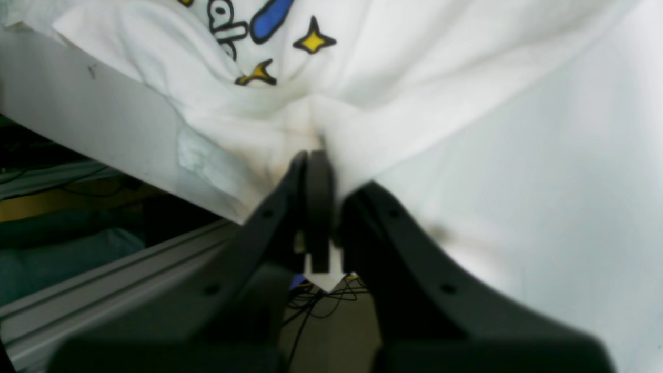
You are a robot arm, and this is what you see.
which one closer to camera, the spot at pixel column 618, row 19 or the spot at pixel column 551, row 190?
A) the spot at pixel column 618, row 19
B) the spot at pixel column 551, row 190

A) the spot at pixel column 618, row 19

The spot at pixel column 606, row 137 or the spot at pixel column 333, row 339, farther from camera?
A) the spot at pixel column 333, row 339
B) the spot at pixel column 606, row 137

A) the spot at pixel column 333, row 339

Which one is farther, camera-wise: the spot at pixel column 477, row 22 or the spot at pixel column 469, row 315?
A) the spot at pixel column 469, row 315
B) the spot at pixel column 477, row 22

B) the spot at pixel column 477, row 22

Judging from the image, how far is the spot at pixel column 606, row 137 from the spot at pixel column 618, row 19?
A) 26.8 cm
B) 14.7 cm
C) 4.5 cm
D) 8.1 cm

C) 4.5 cm

